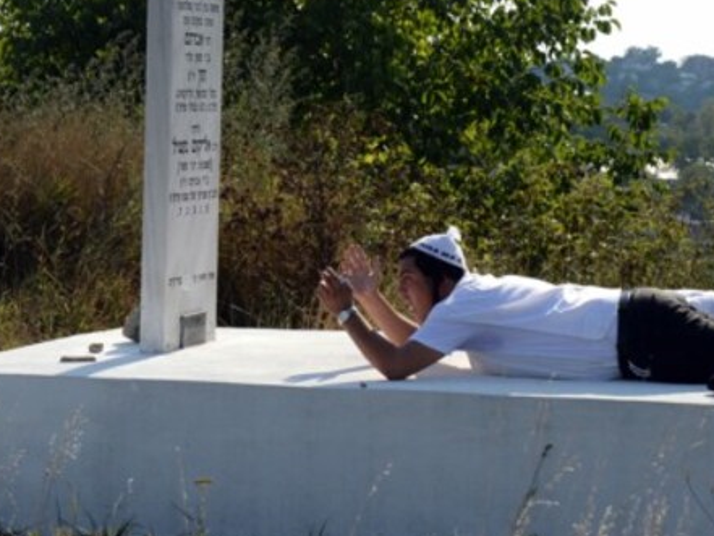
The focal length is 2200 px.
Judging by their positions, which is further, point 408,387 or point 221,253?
point 221,253

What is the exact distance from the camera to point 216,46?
339 inches

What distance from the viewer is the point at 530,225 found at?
1308cm

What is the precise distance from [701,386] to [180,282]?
7.06 feet

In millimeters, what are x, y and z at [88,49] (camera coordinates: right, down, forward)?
(-2576, -2098, 21260)

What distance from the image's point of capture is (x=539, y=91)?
2191cm

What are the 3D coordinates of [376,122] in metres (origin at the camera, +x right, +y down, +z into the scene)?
(0.14, -1.02, 15.33)

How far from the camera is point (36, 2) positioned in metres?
21.7

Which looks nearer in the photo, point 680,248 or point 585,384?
point 585,384

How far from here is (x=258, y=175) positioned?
12.7 meters

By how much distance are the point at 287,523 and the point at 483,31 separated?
586 inches

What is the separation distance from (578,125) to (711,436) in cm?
1553

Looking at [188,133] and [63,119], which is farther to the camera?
[63,119]

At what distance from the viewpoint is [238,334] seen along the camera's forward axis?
9238 millimetres

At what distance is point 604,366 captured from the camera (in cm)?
760

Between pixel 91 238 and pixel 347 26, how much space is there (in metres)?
8.81

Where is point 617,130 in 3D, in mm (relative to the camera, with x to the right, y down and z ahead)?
(2687, -1421, 22564)

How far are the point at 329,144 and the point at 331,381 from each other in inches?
222

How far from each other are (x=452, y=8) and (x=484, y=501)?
15219mm

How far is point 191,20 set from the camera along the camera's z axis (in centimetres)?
837

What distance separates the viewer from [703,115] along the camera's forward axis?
1953 inches
